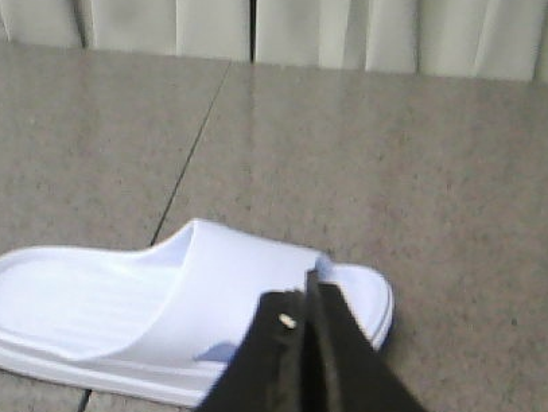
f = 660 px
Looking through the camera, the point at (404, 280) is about 44.4cm away.
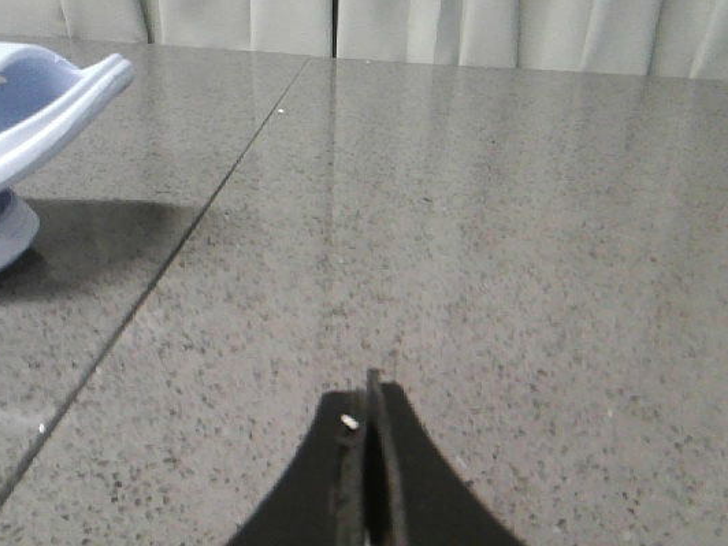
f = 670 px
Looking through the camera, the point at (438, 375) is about 25.4cm away.
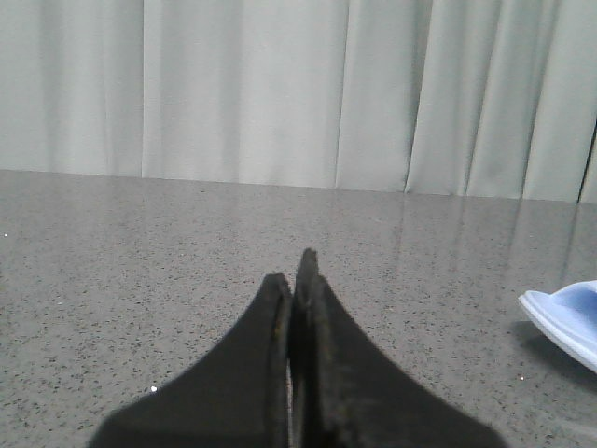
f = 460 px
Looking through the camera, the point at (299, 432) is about 9.1cm away.
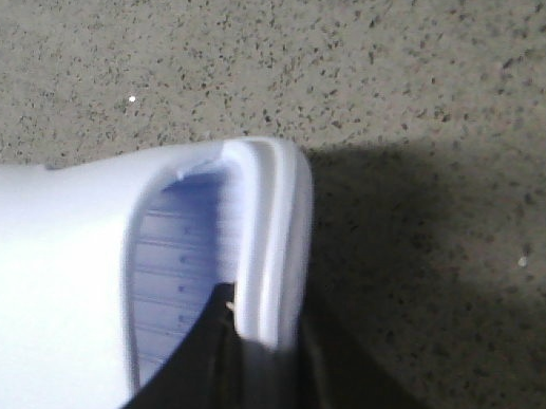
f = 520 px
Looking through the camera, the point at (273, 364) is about 9.3cm away.
